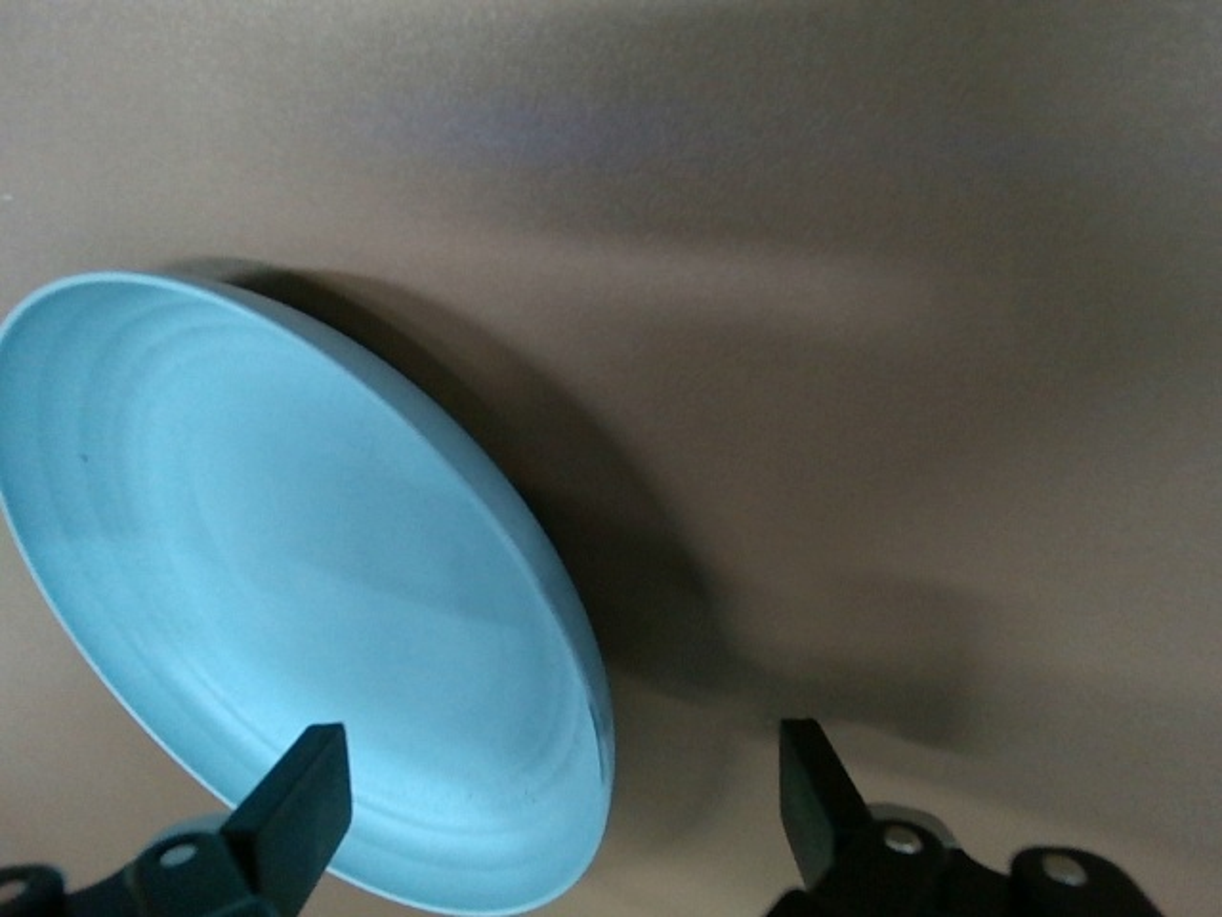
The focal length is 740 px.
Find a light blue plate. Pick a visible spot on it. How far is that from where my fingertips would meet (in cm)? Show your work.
Where the fingertips would meet: pixel (567, 730), depth ≈ 16.4 cm
Light blue plate: pixel (270, 539), depth ≈ 21.2 cm
Ahead = object depth - fingertip depth = 21.2 - 16.4 = 4.8 cm
Right of the fingertips ≈ -8.9 cm
Down from the fingertips ≈ -3.7 cm
Distance = √(ahead² + right² + down²) = √(4.8² + (-8.9)² + (-3.7)²) = 10.8 cm
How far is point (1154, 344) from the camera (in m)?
0.10
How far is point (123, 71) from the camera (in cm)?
16.3
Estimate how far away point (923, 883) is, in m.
0.10
